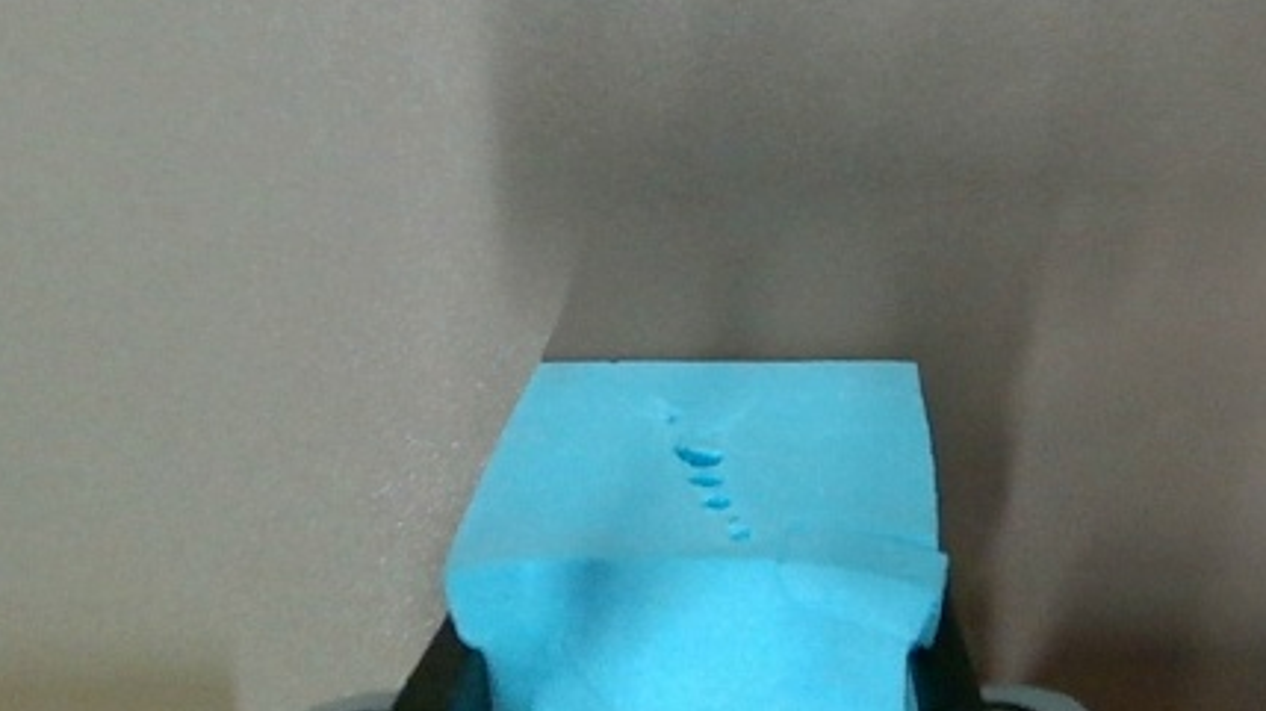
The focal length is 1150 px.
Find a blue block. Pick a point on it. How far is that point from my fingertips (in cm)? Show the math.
Where the fingertips would meet: pixel (707, 623), depth ≈ 16.4 cm
Blue block: pixel (700, 570), depth ≈ 12.5 cm
Ahead = object depth - fingertip depth = 12.5 - 16.4 = -3.9 cm
Right of the fingertips ≈ 0.2 cm
Down from the fingertips ≈ -2.0 cm
Total distance = √(ahead² + right² + down²) = √((-3.9)² + 0.2² + (-2.0)²) = 4.4 cm
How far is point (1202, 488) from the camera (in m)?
0.196
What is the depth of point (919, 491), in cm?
14.1
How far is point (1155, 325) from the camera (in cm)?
18.8
